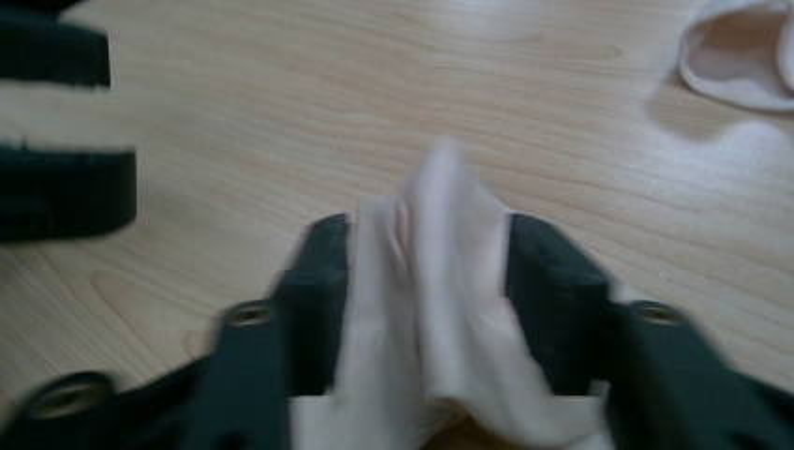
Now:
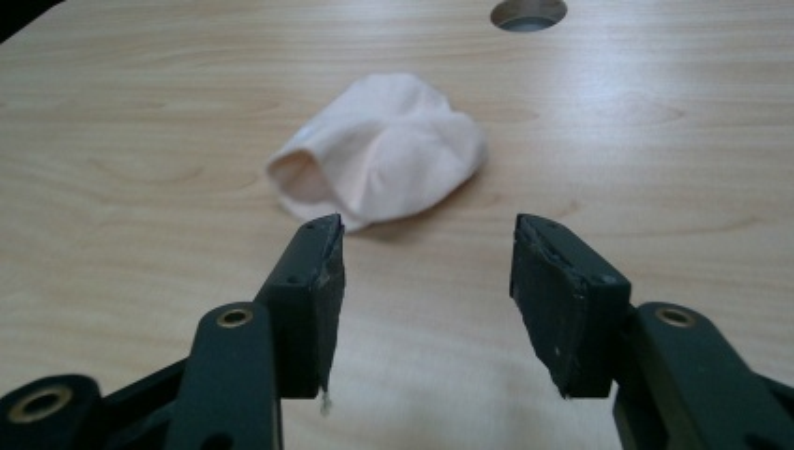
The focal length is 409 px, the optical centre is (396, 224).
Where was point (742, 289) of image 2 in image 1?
out of view
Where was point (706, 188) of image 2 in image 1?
out of view
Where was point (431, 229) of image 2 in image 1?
out of view
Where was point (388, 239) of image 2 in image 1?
out of view
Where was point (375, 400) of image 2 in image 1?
out of view
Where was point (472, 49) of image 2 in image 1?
out of view
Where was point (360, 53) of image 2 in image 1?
out of view
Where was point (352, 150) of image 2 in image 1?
out of view
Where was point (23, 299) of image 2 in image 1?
[370, 119]
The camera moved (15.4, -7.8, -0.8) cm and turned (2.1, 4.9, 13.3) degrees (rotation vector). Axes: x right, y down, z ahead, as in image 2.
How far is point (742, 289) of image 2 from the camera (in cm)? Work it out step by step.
Match in image 1: out of view, so can't triangulate
Depth ≈ 14.3 cm
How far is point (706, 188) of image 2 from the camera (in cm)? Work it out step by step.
Match in image 1: out of view, so can't triangulate
Depth ≈ 16.9 cm
